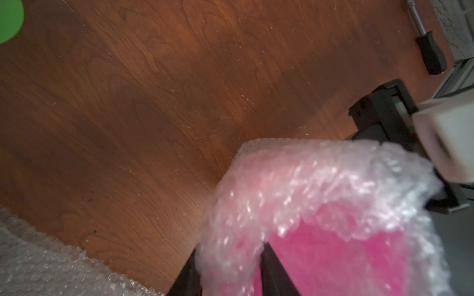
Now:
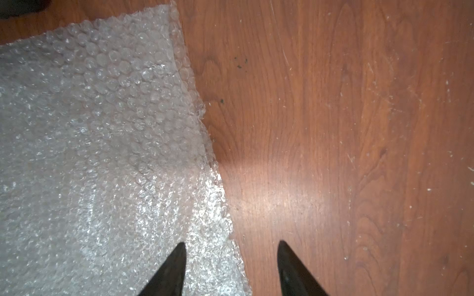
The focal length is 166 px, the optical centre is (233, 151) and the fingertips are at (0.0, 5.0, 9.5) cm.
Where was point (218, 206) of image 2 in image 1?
out of view
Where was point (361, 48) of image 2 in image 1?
[170, 120]
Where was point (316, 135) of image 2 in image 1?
[184, 193]
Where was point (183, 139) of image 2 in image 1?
[81, 284]
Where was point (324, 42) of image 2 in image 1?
[140, 137]
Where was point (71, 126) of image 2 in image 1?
out of view
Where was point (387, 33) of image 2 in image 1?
[180, 99]
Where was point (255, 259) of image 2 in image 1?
out of view
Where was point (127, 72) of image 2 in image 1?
out of view
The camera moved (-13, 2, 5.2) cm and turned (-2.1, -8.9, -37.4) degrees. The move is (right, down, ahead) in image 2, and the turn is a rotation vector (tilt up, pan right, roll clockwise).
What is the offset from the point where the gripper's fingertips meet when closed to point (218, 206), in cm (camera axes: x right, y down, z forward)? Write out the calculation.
Match in image 1: out of view, so can't triangulate
Depth ≈ 17.2 cm
Right of the camera ≈ -1.5 cm
Down from the camera ≈ 5.3 cm
Offset = (right, down, depth) - fingertips = (-1.5, 5.3, 17.2) - (0.0, 5.0, 9.5) = (-1.5, 0.3, 7.7) cm
Between the fingers? no
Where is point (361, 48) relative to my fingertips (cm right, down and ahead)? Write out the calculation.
Match in image 1: (170, 120)
Lens distortion: small
With the camera's turn undone = (170, 120) rotated by (2.1, 8.9, 37.4) degrees = (228, 92)
Disparity in x = 228 - 361 = -133 px
Pixels from centre = 228 - 233 = -5 px
Depth = (focal length × move right - pixels from centre × move ahead) / disparity = (166 × (-13) - (-5) × 5.2) / (-133) = (-2158 - (-26)) / (-133) = -2132 / (-133) = 16.0 cm
Right of the camera ≈ 12.3 cm
Down from the camera ≈ -9.3 cm
Offset = (right, down, depth) - fingertips = (12.3, -9.3, 16.0) - (0.0, 5.0, 9.5) = (12.3, -14.3, 6.5) cm
Between the fingers? no
